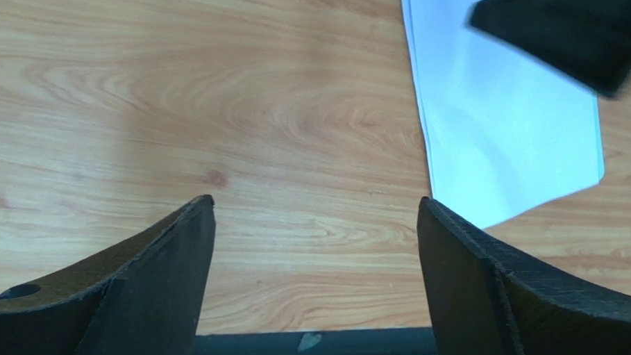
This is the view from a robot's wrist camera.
Q: Depth check: is the point at (480, 152) in front of the point at (130, 255) from the camera's point of view? Yes or no?
A: No
Q: I want the one farther from the camera, the point at (367, 312) or the point at (89, 306).
A: The point at (367, 312)
Q: Which of these is closer to the viewer: the point at (137, 3) or the point at (339, 183)?
A: The point at (137, 3)
Q: The sheets at (493, 76): less than 60 centimetres from camera? Yes or no?
A: Yes
Q: Give me the depth of the point at (527, 174). In cm, please. Roughly is fine.
A: 44 centimetres
Q: Let me check the distance from the point at (367, 312) to the sheets at (493, 76). In cm, please. Roughly is fine.
A: 24 centimetres
